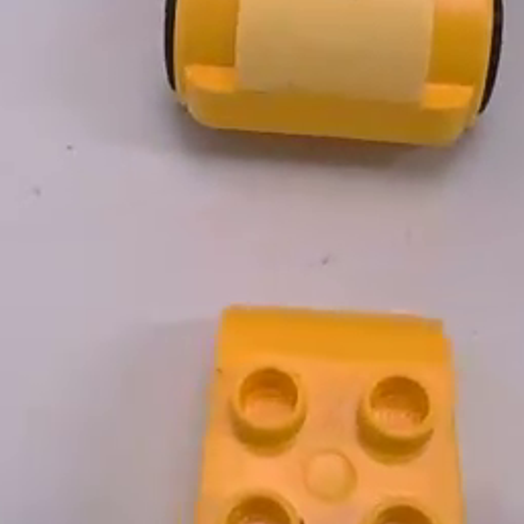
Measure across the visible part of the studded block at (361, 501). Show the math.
Physical span ≈ 3.1 cm
Opposite edges: (196, 501), (463, 501)
Apparent span = 463 - 196 = 267 px
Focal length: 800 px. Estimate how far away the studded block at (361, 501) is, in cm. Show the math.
Depth = focal length × physical span / apparent span = 800 × 3.1 / 267 = 9.3 cm
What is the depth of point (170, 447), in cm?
11.8
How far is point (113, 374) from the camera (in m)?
0.12
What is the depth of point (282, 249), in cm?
14.1
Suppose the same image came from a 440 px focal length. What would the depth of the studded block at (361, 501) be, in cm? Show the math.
Depth = focal length × physical span / apparent span = 440 × 3.1 / 267 = 5.1 cm
